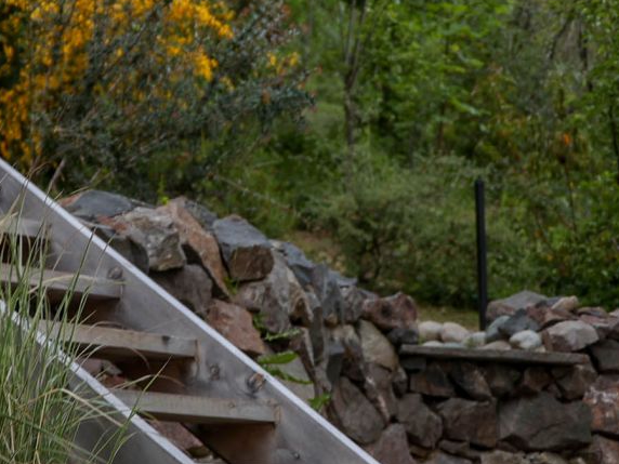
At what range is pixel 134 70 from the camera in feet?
31.5

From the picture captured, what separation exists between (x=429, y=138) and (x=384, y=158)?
67.7 inches

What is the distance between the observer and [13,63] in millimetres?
10634

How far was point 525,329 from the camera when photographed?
9.15 meters

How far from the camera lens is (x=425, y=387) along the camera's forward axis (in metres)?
8.52

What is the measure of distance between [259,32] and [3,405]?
744cm

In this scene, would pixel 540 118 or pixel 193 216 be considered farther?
pixel 540 118

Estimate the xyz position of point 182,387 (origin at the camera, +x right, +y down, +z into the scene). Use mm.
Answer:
(-406, 498, 5084)

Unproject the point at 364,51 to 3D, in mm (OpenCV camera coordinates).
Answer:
(560, -1850, 16325)

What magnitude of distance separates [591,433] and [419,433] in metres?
1.17

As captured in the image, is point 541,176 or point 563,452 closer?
point 563,452

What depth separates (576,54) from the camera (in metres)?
16.6

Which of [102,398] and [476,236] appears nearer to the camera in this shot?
[102,398]

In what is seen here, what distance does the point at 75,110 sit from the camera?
31.3ft

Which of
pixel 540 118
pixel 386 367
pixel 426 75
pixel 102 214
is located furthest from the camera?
pixel 426 75

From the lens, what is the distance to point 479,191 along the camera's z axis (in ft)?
33.2

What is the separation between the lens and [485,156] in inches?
608

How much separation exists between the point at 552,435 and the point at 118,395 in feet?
16.1

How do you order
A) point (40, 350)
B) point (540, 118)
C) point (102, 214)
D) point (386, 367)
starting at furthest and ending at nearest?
point (540, 118) → point (386, 367) → point (102, 214) → point (40, 350)

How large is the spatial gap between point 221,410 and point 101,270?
931mm

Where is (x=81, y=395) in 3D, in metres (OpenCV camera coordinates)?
(-0.59, 0.43, 4.16)

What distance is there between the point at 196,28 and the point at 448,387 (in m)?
3.02

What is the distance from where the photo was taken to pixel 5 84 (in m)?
10.6
